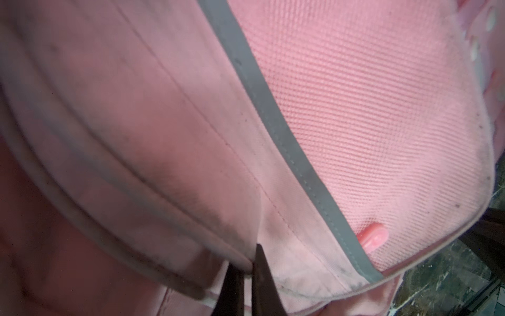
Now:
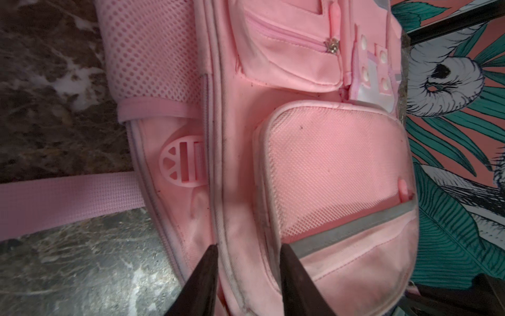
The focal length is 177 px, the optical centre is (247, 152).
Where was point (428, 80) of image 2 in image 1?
out of view
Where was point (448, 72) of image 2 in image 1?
out of view
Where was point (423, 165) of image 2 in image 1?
out of view
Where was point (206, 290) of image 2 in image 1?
on the gripper
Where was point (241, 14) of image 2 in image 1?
moved
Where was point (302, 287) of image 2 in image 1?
on the gripper
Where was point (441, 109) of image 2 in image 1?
out of view
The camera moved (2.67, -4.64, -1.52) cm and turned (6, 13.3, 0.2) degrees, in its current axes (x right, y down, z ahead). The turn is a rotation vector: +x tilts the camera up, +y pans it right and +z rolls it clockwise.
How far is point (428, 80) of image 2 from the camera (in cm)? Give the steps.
Match in image 1: out of view, so can't triangulate
Depth ≈ 54.1 cm
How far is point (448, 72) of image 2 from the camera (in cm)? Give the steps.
Match in image 1: out of view, so can't triangulate
Depth ≈ 50.7 cm
